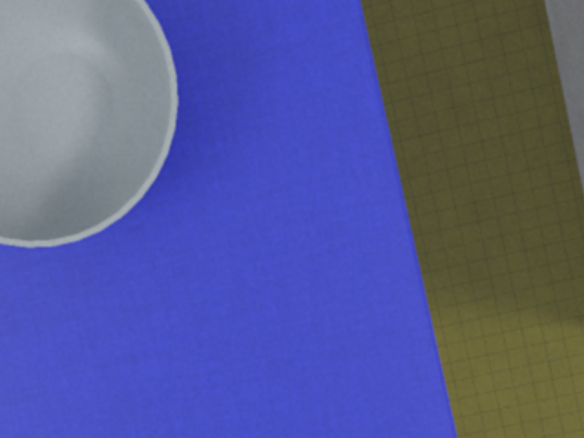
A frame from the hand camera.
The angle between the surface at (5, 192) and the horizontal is 49 degrees.
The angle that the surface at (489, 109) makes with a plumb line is 90 degrees.
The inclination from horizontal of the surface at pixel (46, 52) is 7 degrees.
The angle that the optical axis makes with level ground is 86 degrees.
